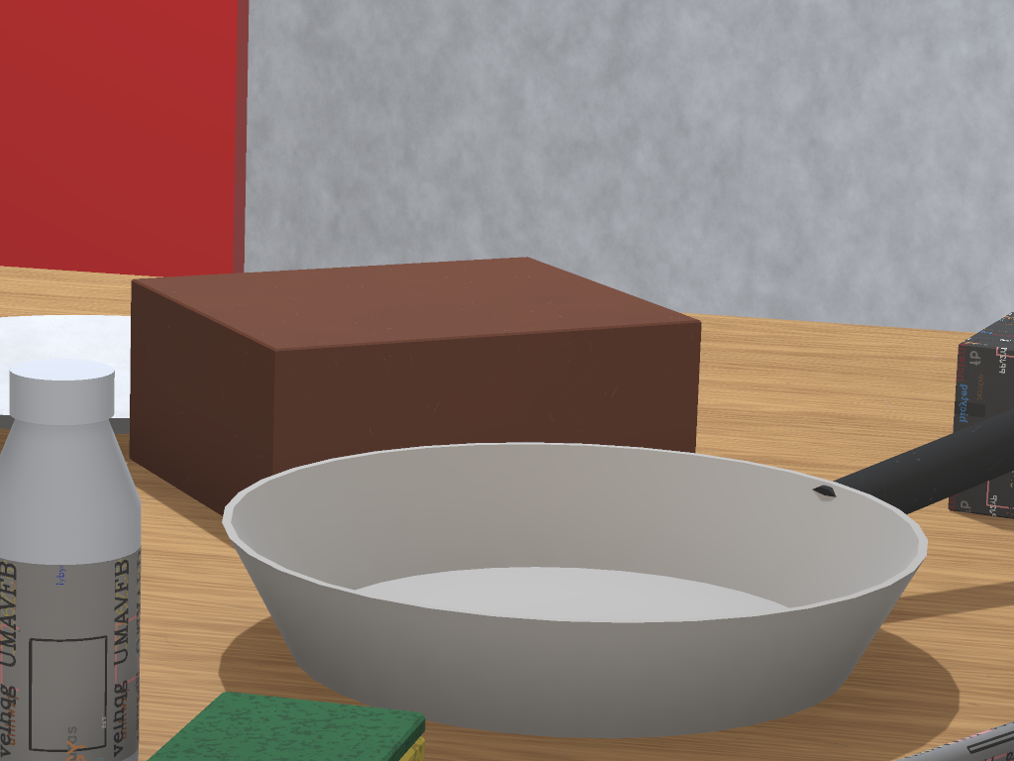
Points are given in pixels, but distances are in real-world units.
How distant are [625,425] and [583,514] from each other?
0.091 metres

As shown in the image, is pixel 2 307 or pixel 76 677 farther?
pixel 2 307

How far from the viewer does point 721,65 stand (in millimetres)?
4757

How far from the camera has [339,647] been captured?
1.078 metres

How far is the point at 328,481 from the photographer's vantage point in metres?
1.218

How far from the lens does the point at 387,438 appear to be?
128.8 cm

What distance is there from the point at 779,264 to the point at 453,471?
11.490 ft

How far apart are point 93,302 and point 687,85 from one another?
313.1 cm

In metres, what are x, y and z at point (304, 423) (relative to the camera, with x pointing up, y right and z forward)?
(-0.016, -0.076, 1.271)

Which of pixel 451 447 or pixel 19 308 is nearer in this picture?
pixel 451 447

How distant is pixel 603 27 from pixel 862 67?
0.494 metres

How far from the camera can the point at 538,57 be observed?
5020 millimetres

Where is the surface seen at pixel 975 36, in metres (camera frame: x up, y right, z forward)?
(0.453, 0.617, 4.425)

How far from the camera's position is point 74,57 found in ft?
9.681

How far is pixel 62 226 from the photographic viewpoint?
2.984 metres

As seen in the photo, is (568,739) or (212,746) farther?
(568,739)

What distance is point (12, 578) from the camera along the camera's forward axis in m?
0.960
